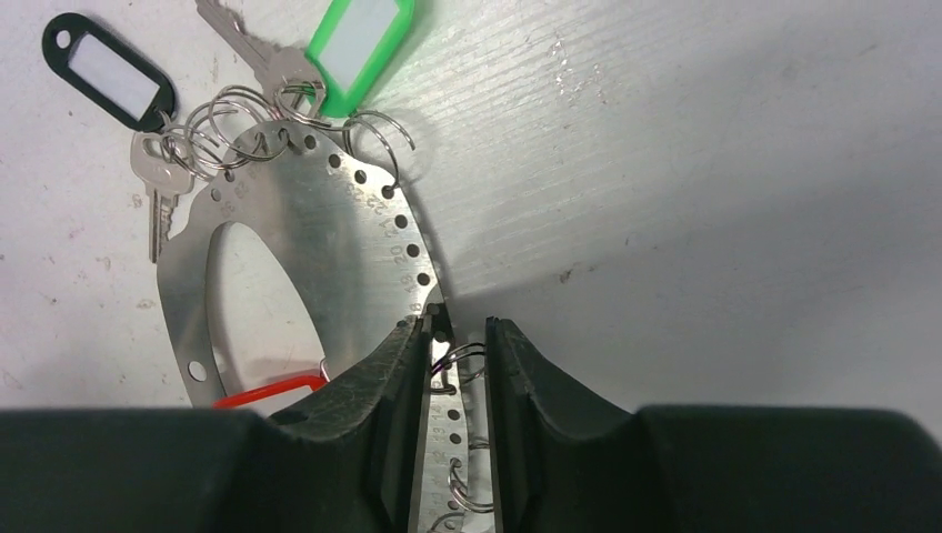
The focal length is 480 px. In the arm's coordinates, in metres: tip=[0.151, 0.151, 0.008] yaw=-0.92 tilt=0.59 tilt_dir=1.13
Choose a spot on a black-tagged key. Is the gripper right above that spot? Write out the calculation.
Black-tagged key: at (89, 58)
Going straight down, the gripper lands at: (463, 316)
Gap right in the picture ≈ -0.134 m
Gap up in the picture ≈ 0.078 m
Picture right, in the arm's axes = (cos(yaw), sin(yaw)) = (cos(-0.92), sin(-0.92)) = (0.606, -0.796)
Picture up, in the arm's axes = (-sin(yaw), cos(yaw)) = (0.796, 0.606)
Move = gap right × picture right + gap up × picture up = -0.134 × (0.606, -0.796) + 0.078 × (0.796, 0.606) = (-0.019, 0.154) m
Goal = tip + move = (0.151, 0.151) + (-0.019, 0.154) = (0.132, 0.305) m
Distance to move = √((-0.019)² + 0.154²) = 0.155 m
Lined up (within 0.02 m)? 0.155 ≥ 0.02, so no
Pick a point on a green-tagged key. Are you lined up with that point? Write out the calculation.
Green-tagged key: at (364, 24)
Going straight down, the gripper lands at: (463, 316)
Gap right in the picture ≈ -0.028 m
Gap up in the picture ≈ 0.085 m
Picture right, in the arm's axes = (cos(yaw), sin(yaw)) = (cos(-0.92), sin(-0.92)) = (0.606, -0.796)
Picture up, in the arm's axes = (-sin(yaw), cos(yaw)) = (0.796, 0.606)
Move = gap right × picture right + gap up × picture up = -0.028 × (0.606, -0.796) + 0.085 × (0.796, 0.606) = (0.051, 0.074) m
Goal = tip + move = (0.151, 0.151) + (0.051, 0.074) = (0.202, 0.225) m
Distance to move = √(0.051² + 0.074²) = 0.090 m
Lined up (within 0.02 m)? 0.090 ≥ 0.02, so no
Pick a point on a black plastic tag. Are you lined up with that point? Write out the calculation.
Black plastic tag: at (60, 44)
Going straight down, the gripper lands at: (463, 316)
Gap right in the picture ≈ -0.147 m
Gap up in the picture ≈ 0.083 m
Picture right, in the arm's axes = (cos(yaw), sin(yaw)) = (cos(-0.92), sin(-0.92)) = (0.606, -0.796)
Picture up, in the arm's axes = (-sin(yaw), cos(yaw)) = (0.796, 0.606)
Move = gap right × picture right + gap up × picture up = -0.147 × (0.606, -0.796) + 0.083 × (0.796, 0.606) = (-0.023, 0.167) m
Goal = tip + move = (0.151, 0.151) + (-0.023, 0.167) = (0.128, 0.318) m
Distance to move = √((-0.023)² + 0.167²) = 0.169 m
Lined up (within 0.02 m)? 0.169 ≥ 0.02, so no
